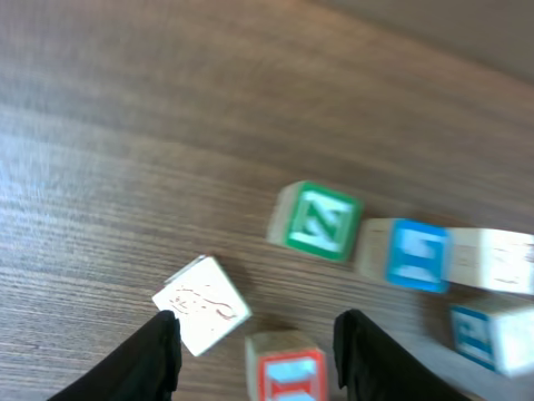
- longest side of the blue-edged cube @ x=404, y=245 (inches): 1.7
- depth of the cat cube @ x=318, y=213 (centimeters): 16.3
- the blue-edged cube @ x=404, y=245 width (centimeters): 3.0
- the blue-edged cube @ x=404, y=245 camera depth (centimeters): 16.9
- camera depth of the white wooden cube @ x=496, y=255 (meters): 0.179
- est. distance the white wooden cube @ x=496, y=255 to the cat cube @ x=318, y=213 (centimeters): 9.5
